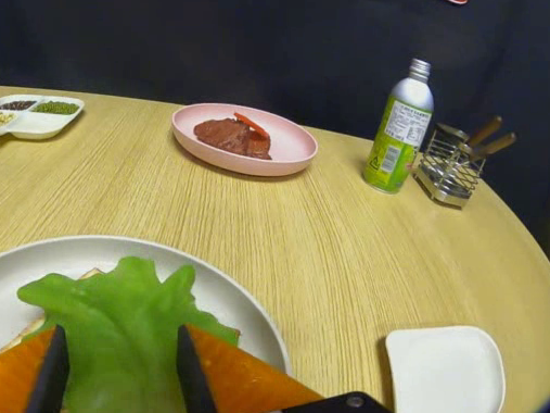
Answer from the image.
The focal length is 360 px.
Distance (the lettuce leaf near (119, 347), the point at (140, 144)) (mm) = 380
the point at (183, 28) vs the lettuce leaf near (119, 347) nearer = lettuce leaf near (119, 347)
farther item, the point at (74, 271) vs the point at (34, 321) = point at (74, 271)
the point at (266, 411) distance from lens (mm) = 86
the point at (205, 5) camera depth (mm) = 600
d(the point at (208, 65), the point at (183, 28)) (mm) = 103
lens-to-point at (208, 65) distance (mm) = 678
